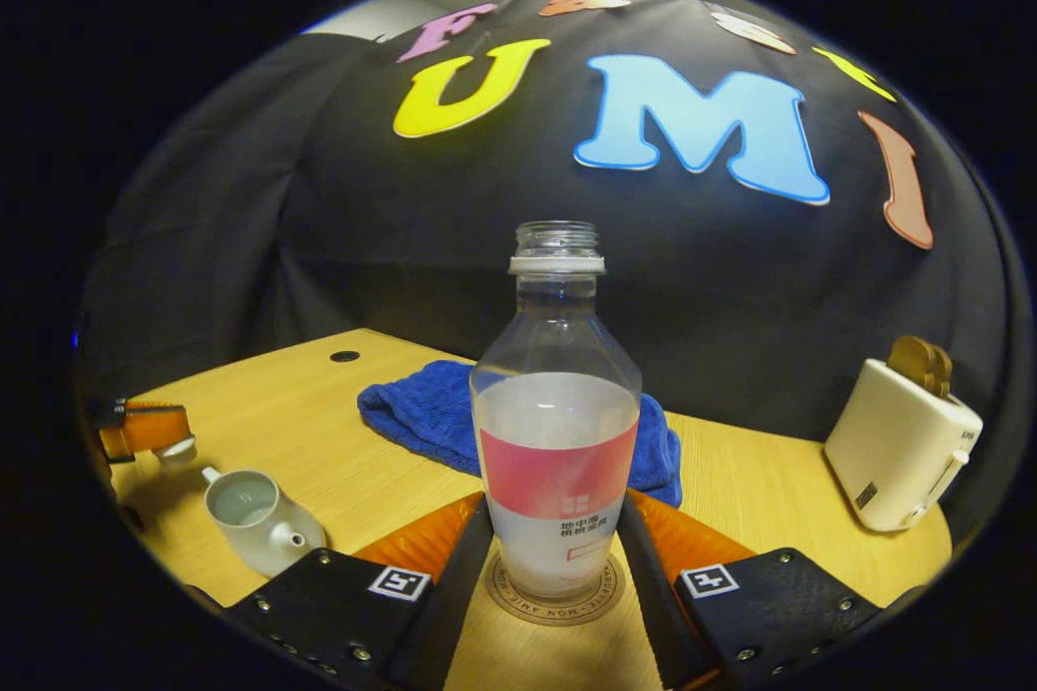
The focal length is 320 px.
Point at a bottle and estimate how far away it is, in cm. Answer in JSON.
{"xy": [553, 375], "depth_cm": 8.9}
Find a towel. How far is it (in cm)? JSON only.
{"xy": [414, 408], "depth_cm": 30.7}
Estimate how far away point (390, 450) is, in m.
0.280
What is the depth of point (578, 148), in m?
0.370
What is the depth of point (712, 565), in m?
0.071
